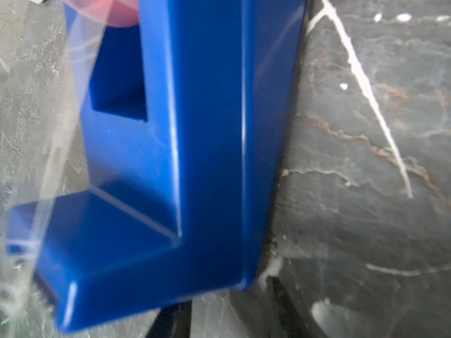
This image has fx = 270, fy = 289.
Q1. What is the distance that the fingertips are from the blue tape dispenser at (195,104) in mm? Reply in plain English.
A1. 65 mm.

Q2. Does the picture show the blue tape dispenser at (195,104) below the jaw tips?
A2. No.

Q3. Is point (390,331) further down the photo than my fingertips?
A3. Yes.

